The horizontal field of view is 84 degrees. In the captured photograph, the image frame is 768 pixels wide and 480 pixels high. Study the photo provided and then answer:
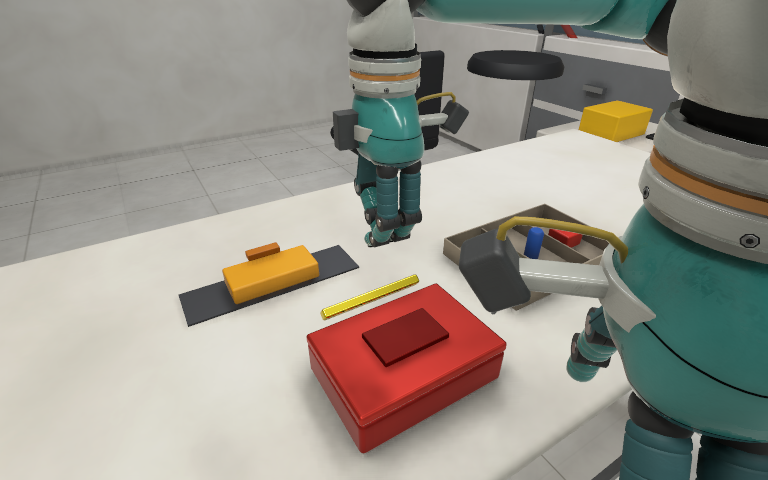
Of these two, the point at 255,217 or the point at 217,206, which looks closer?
the point at 255,217

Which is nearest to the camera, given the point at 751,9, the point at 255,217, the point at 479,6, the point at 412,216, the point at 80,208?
the point at 751,9

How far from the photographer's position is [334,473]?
434mm

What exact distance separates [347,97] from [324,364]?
4143 mm

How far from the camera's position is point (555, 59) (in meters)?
1.92

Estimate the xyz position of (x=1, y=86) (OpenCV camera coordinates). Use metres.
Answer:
(-2.627, -1.054, 2.914)

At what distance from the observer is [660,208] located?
124 mm

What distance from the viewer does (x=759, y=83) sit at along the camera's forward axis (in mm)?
96

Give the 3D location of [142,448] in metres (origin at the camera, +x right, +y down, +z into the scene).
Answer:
(-0.259, 0.224, 0.456)

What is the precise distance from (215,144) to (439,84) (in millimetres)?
2425

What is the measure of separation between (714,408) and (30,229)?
3.23 metres

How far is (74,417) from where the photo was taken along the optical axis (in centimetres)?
48.7

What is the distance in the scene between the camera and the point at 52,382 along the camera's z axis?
0.53 metres

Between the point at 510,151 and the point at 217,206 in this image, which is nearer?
the point at 510,151

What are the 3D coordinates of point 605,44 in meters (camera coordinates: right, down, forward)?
(1.257, -1.109, 2.407)

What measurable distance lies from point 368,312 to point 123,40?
11.771 ft

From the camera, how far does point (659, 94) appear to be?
2.23 metres

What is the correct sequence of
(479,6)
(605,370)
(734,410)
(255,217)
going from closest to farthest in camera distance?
(734,410) < (479,6) < (605,370) < (255,217)

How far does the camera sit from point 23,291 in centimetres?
67.7

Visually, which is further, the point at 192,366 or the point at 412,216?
the point at 192,366

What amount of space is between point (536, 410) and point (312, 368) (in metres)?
0.27

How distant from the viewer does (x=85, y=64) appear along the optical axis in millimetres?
3095

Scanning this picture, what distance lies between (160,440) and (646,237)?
0.51 meters
